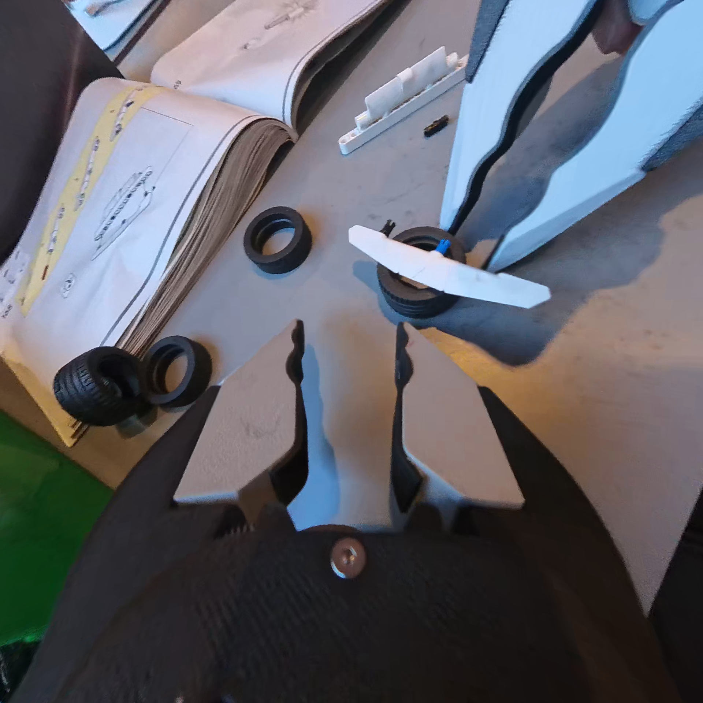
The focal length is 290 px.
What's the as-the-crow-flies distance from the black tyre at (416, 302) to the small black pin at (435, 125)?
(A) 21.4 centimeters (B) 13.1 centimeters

(B) 13.1 centimeters

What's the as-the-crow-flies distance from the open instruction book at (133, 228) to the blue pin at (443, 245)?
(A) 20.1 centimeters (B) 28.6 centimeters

(A) 20.1 centimeters

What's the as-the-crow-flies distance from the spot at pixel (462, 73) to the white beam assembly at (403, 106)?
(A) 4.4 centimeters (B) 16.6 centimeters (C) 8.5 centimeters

(A) 4.4 centimeters

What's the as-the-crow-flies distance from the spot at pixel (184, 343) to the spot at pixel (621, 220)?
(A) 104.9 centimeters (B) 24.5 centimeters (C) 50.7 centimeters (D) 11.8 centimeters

(B) 24.5 centimeters

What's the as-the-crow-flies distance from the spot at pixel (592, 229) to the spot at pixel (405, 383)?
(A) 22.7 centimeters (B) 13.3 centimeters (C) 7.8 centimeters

(B) 13.3 centimeters

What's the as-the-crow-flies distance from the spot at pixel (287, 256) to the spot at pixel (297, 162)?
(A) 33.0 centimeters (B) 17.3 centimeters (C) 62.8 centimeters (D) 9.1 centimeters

(D) 9.1 centimeters

